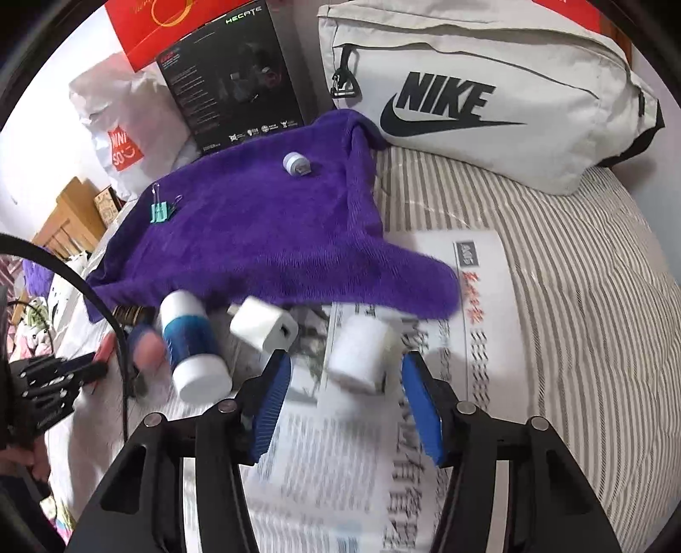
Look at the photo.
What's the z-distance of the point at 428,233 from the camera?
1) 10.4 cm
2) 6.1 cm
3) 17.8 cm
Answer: 3)
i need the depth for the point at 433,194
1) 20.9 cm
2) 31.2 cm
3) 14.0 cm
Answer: 1)
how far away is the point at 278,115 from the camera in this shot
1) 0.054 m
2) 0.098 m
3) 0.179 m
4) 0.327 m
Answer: 4)
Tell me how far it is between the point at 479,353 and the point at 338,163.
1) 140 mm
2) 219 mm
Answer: 2)
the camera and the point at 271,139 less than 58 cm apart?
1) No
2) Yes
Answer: 2)
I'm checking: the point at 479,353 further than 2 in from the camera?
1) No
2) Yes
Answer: 2)
